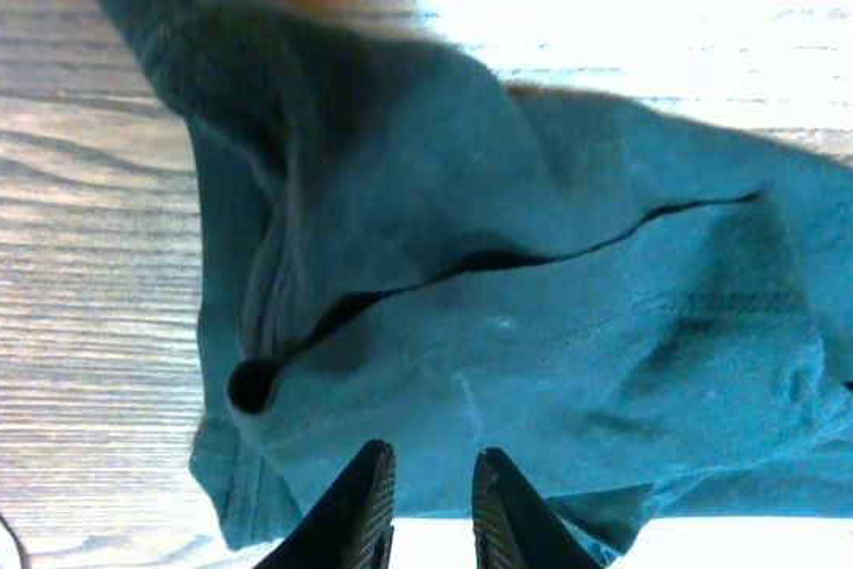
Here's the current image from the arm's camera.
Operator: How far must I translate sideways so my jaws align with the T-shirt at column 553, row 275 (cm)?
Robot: right: 2.9
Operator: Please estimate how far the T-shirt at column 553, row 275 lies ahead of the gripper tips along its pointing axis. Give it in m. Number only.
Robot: 0.044
